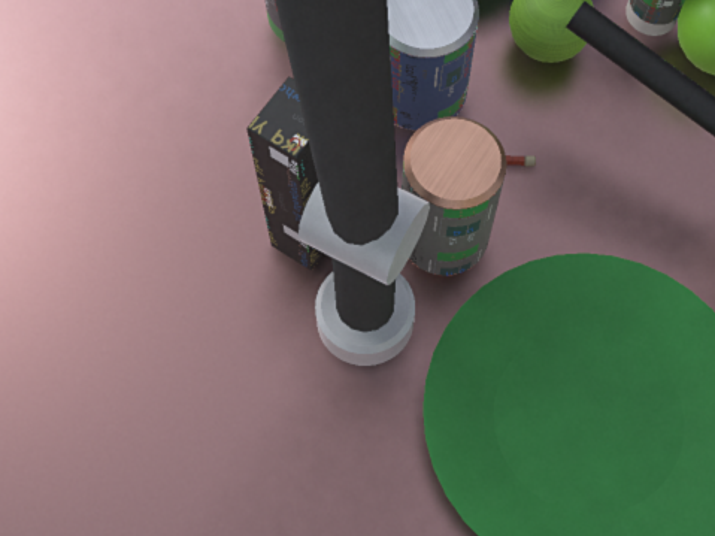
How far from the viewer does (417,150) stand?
2.311ft

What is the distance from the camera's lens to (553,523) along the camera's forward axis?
728 mm

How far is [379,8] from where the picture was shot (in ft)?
1.287

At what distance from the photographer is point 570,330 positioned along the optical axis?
78.2 cm

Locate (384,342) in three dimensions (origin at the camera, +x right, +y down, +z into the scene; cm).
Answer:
(1.8, 5.0, 74.8)

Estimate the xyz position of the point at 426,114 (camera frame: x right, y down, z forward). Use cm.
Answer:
(5.1, -11.4, 82.0)

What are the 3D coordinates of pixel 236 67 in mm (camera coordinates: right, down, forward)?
(-93, -154, 870)

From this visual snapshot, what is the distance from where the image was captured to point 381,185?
538mm

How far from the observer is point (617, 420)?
2.485ft

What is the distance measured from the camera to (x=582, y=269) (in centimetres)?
78.5

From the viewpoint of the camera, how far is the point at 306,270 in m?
0.806

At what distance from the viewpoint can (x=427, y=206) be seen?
0.627 meters
